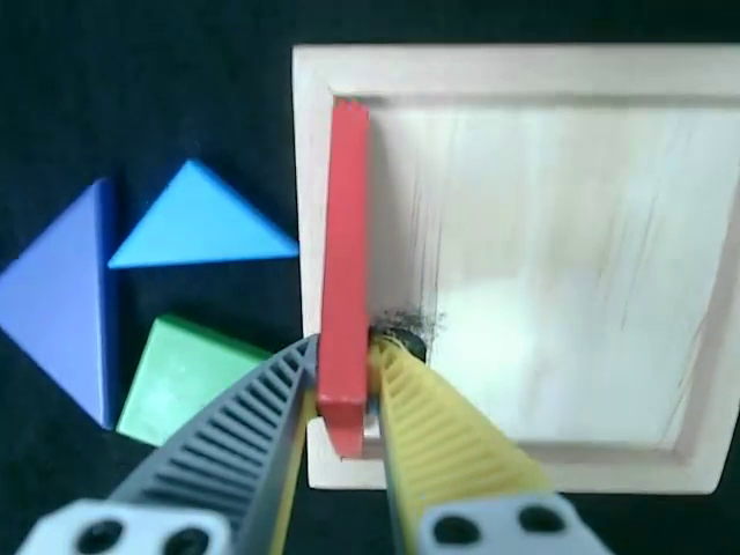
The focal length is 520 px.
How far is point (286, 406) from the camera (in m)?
0.100
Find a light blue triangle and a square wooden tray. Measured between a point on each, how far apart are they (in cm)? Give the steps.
Light blue triangle: at (199, 220), depth ≈ 12.4 cm
Square wooden tray: at (520, 69), depth ≈ 11.5 cm
Offset across the image ≈ 7.9 cm
Depth offset = 12.4 − 11.5 = 0.9 cm
Distance = √(offset across the image² + depth offset²) = √(7.9² + 0.9²) = 8.0 cm
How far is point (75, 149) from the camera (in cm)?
12.5
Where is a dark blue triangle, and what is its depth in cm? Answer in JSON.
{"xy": [64, 295], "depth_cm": 12.6}
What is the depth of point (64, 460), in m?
0.150
